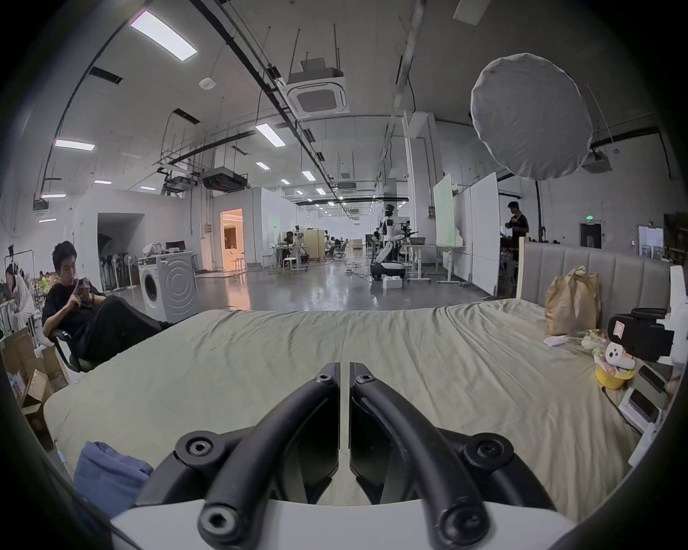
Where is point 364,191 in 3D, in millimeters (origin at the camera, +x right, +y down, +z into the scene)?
(764, -3231, 7310)

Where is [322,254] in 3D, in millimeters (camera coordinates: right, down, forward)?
(-743, -762, 7026)

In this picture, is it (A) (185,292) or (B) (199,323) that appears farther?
(A) (185,292)

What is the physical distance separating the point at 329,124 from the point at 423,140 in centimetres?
300.6

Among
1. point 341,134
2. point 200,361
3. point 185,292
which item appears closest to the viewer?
point 200,361

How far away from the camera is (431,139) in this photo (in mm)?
5027

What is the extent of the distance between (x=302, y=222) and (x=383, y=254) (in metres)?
4.25

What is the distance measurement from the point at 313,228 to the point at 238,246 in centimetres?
281.1

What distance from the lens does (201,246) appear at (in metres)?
5.93

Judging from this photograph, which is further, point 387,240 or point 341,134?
point 341,134

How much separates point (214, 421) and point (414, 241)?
412.6cm

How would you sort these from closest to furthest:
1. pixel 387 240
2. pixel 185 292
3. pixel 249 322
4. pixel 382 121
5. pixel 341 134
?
pixel 249 322 < pixel 185 292 < pixel 387 240 < pixel 382 121 < pixel 341 134

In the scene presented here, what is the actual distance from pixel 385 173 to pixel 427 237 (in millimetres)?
3043

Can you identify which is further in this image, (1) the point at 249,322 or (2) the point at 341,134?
(2) the point at 341,134

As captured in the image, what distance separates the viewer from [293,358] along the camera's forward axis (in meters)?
0.60

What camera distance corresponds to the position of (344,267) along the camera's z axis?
5.96m

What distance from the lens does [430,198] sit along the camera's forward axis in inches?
210.76

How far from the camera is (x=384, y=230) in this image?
4047mm

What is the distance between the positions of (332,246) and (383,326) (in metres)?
6.35

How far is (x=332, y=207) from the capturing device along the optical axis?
7127mm

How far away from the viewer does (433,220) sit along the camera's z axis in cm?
536.1

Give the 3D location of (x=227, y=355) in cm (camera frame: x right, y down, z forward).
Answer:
(-39.7, 27.1, 58.6)

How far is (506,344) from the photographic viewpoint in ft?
1.80
